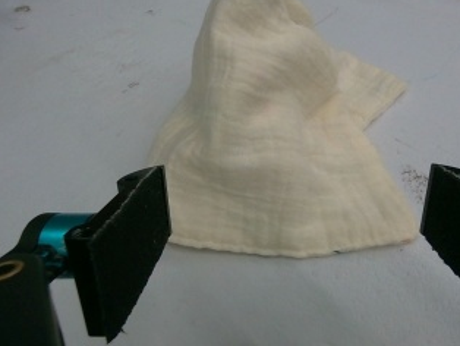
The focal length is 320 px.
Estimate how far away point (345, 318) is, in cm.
13.7
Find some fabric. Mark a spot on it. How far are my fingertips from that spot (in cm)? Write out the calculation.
Where the fingertips would meet: at (287, 188), depth ≈ 11.2 cm
Fabric: at (282, 189), depth ≈ 16.4 cm
Ahead = object depth - fingertip depth = 16.4 - 11.2 = 5.2 cm
Right of the fingertips ≈ 0.2 cm
Down from the fingertips ≈ 0.4 cm
Straight-line distance = √(ahead² + right² + down²) = √(5.2² + 0.2² + 0.4²) = 5.2 cm
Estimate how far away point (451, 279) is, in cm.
14.6
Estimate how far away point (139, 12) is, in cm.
35.4
